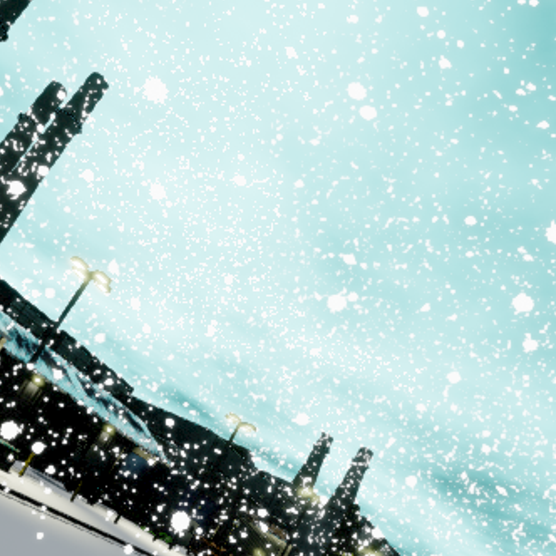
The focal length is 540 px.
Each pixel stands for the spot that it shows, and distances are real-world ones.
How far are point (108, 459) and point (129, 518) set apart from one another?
9531 mm

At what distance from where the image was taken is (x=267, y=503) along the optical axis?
5615 centimetres

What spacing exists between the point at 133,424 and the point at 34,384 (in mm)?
9723

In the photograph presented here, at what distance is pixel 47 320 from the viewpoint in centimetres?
4280

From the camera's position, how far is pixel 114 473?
46.7 meters

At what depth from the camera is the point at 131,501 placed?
146ft

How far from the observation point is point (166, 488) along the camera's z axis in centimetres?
4413

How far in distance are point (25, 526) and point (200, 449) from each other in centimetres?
3238

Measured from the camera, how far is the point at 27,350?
113 feet

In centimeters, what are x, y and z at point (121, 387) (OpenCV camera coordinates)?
(-1563, 1102, 5053)

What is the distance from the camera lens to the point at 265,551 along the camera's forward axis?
45.5 meters

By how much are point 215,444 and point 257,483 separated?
32.2 ft

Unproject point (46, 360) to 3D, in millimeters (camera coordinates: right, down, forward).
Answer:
(-16986, 6079, 36517)

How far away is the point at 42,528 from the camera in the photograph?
1516 centimetres

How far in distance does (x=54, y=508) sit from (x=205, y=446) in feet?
90.4

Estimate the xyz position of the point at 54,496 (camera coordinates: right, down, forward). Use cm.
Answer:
(-1068, 1048, 2299)

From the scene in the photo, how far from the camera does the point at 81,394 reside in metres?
37.5
